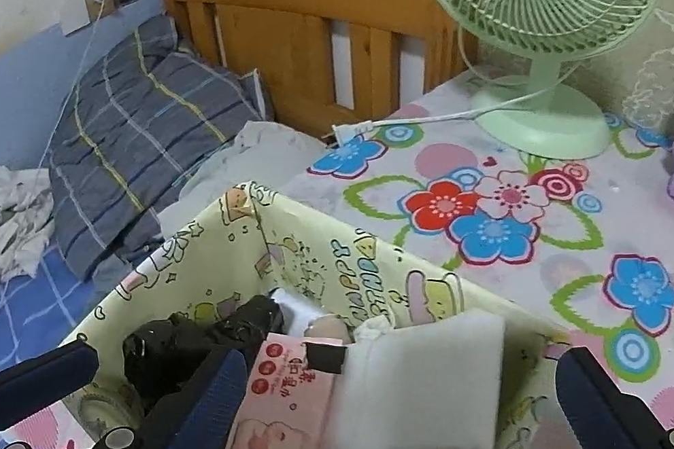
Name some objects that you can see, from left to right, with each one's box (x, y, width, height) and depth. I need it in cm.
1. white cloth: [158, 122, 168, 116]; 57.2 cm
2. white power plug: [333, 121, 41, 25]; 44.8 cm
3. white cloth: [354, 315, 40, 27]; 20.9 cm

